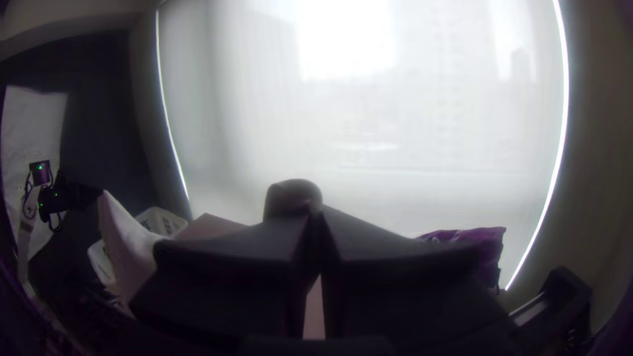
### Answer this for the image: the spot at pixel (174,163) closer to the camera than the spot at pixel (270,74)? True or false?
False

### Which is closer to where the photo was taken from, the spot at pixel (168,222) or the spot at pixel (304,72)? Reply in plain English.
That's the spot at pixel (304,72).

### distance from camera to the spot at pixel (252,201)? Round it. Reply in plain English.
The depth is 40 in.

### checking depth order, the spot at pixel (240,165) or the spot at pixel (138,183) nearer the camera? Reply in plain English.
The spot at pixel (240,165) is nearer.

